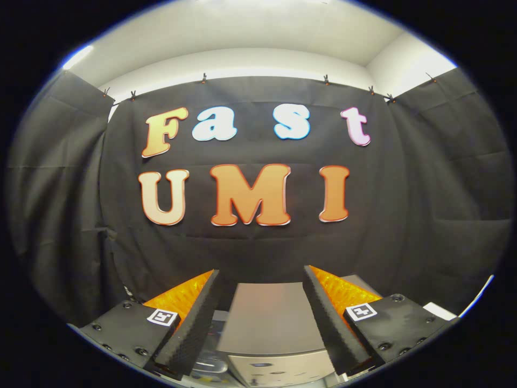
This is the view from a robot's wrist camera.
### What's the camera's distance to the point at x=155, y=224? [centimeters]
About 75.0 cm.

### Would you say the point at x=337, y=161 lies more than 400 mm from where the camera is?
Yes

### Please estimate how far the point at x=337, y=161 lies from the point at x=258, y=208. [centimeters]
About 43.8 cm.

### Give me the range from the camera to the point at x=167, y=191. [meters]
Estimated at 0.749 m.

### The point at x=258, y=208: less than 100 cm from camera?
Yes

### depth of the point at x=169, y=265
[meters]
That's 0.753 m.

